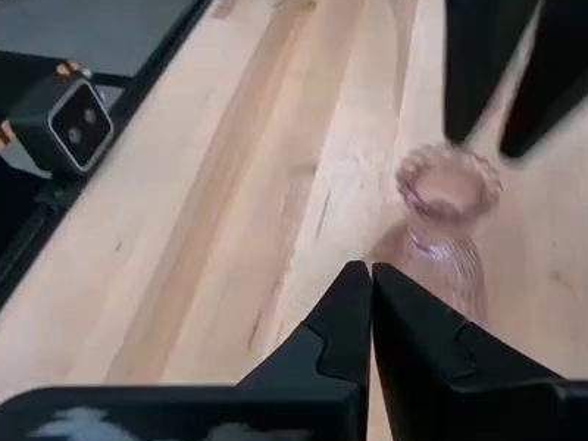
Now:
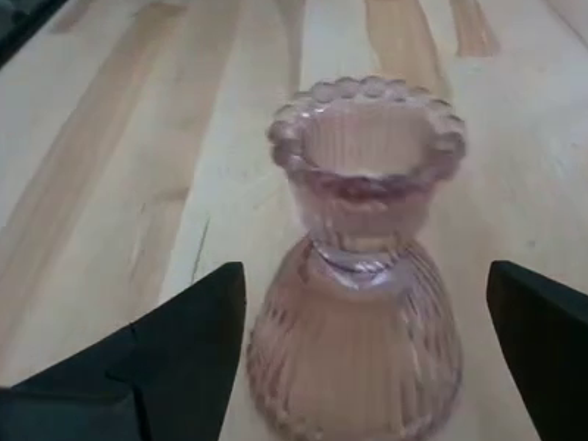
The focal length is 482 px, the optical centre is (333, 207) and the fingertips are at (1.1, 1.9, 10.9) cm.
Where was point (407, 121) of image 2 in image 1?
[472, 178]
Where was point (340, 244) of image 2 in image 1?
[422, 235]
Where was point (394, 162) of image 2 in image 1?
[460, 197]
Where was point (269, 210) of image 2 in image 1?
[371, 190]
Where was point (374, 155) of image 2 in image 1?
[451, 195]
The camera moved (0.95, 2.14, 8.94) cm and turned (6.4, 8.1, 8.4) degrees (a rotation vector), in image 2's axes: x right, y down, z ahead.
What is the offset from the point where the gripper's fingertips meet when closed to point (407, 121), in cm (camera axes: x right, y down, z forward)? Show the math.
Match in image 1: (472, 178)
Lens distortion: small
Without the rotation = (472, 178) rotated by (-6.4, -8.1, -8.4) degrees = (399, 217)
Parallax in y = 217 - 121 = 96 px
Pixels from centre = 217 - 207 = 10 px
Depth = (focal length * move down - pixels from centre * move ahead) / parallax = (482 * 2.14 - 10 * 8.94) / 96 = (1031.48 - 89.4) / 96 = 942.08 / 96 = 9.8 cm
Right of the camera = (x - centre x) * depth / focal length = (407 - 333) * 9.8 / 482 = 1.5 cm
Down from the camera = (y - centre y) * depth / focal length = (121 - 207) * 9.8 / 482 = -1.7 cm
From the fingertips = (right, down, depth) - fingertips = (1.5, -1.7, 9.8) - (1.1, 1.9, 10.9) = (0.4, -3.6, -1.1) cm
Between the fingers? no
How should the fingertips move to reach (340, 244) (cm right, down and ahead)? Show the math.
Match in image 1: (422, 235)
Lens distortion: small
Without the rotation = (422, 235) rotated by (-6.4, -8.1, -8.4) degrees = (361, 280)
Parallax in y = 280 - 244 = 36 px
Pixels from centre = 280 - 207 = 73 px
Depth = (focal length * move down - pixels from centre * move ahead) / parallax = (482 * 2.14 - 73 * 8.94) / 36 = (1031.48 - 652.62) / 36 = 378.86 / 36 = 10.5 cm
Right of the camera = (x - centre x) * depth / focal length = (340 - 333) * 10.5 / 482 = 0.2 cm
Down from the camera = (y - centre y) * depth / focal length = (244 - 207) * 10.5 / 482 = 0.8 cm
From the fingertips = (right, down, depth) - fingertips = (0.2, 0.8, 10.5) - (1.1, 1.9, 10.9) = (-0.9, -1.1, -0.4) cm
Between the fingers? maybe
